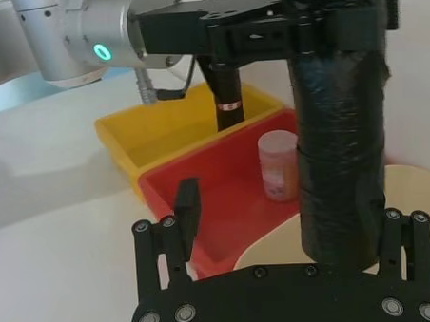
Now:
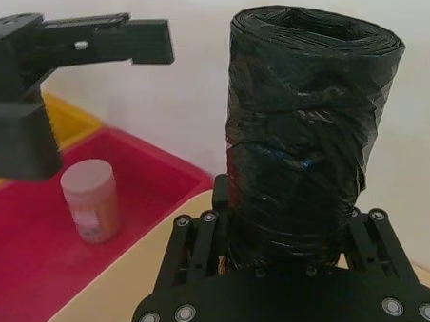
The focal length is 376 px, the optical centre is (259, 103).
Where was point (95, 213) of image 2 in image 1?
[282, 173]
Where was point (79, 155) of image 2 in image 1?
[269, 126]
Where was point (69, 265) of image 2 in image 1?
[258, 213]
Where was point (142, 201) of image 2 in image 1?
hidden
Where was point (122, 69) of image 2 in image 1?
hidden
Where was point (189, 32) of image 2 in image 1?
hidden
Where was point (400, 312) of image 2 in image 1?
on the gripper
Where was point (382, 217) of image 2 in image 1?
on the gripper
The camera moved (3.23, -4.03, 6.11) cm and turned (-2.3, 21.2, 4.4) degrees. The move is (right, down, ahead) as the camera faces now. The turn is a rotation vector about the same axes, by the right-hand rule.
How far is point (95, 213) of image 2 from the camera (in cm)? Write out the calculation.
In image 1: (282, 173)
Lens distortion: small
With the camera's turn undone = (282, 173) rotated by (2.3, -21.2, -4.4) degrees = (145, 164)
Parallax in x = 145 - 95 = 50 px
Pixels from centre = 145 - 259 = -114 px
Depth = (focal length · move right - pixels from centre · move ahead) / parallax = (376 · 3.23 - (-114) · 6.11) / 50 = (1214.48 - (-696.54)) / 50 = 1911.02 / 50 = 38.2 cm
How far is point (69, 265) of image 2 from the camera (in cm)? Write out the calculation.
In image 1: (258, 213)
Lens distortion: small
With the camera's turn undone = (258, 213) rotated by (2.3, -21.2, -4.4) degrees = (122, 209)
Parallax in y = 209 - 265 = -56 px
Pixels from centre = 209 - 103 = 106 px
Depth = (focal length · move down - pixels from centre · move ahead) / parallax = (376 · (-4.03) - 106 · 6.11) / (-56) = (-1515.28 - 647.66) / (-56) = -2162.94 / (-56) = 38.6 cm
